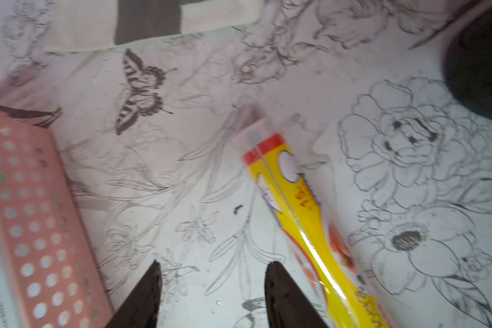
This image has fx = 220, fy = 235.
In the left-right direction, the basket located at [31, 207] is displaced from the claw by 0.16 m left.
Counting only the direction the gripper points, the basket is ahead of the jaw tips by 0.09 m.
